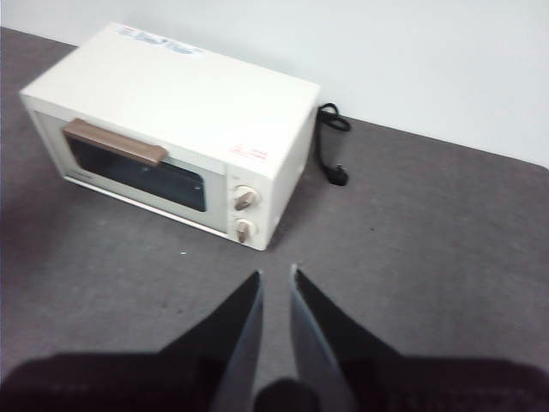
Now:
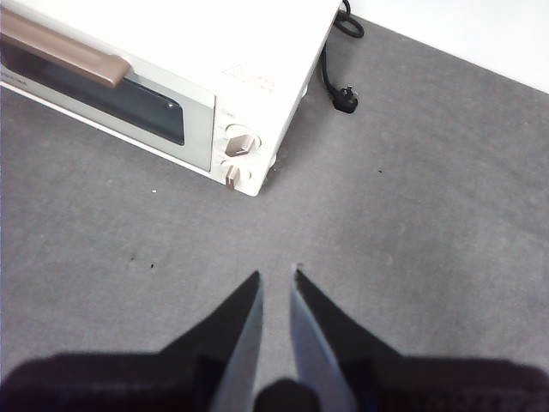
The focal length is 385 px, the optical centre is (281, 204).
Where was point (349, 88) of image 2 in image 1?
[339, 166]
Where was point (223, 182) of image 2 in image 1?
[237, 239]
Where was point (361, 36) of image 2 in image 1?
[348, 130]
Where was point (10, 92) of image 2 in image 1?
[80, 187]
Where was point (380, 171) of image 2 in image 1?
[372, 229]
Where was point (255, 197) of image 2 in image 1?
[264, 253]
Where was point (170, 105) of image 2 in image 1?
[194, 178]
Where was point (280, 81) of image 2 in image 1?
[269, 152]
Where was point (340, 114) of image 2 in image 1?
[335, 187]
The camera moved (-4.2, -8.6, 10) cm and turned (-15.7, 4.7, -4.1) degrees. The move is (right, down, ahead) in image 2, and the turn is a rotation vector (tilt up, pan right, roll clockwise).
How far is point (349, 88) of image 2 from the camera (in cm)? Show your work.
In image 1: (339, 166)
Lens distortion: small
Without the rotation = (339, 166) rotated by (15.7, -4.7, 4.1) degrees = (316, 58)
Parallax in x = 316 - 349 = -33 px
Pixels from centre = 316 - 281 = 35 px
Depth = (focal length * move right - pixels from centre * move ahead) / parallax = (385 * (-4.2) - 35 * 10) / (-33) = (-1617 - 350) / (-33) = -1967 / (-33) = 59.6 cm
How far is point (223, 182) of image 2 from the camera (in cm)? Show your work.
In image 1: (237, 239)
Lens distortion: small
Without the rotation = (237, 239) rotated by (15.7, -4.7, 4.1) degrees = (205, 128)
Parallax in y = 128 - 182 = -54 px
Pixels from centre = 128 - 204 = -76 px
Depth = (focal length * move down - pixels from centre * move ahead) / parallax = (385 * (-8.6) - (-76) * 10) / (-54) = (-3311 - (-760)) / (-54) = -2551 / (-54) = 47.2 cm
